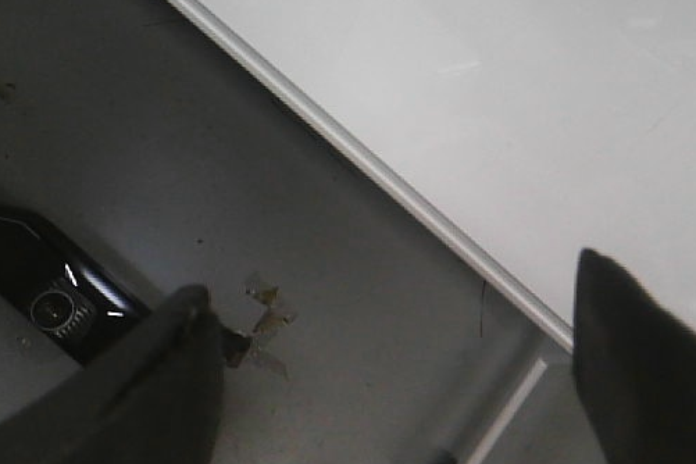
**Question:** Is the whiteboard at (564, 34) leftward or rightward of the gripper?
**Answer:** Right

**Question:** How much more must the gripper move forward for its fingers to be level with the whiteboard at (564, 34) in millimeters?
**Answer:** 262 mm

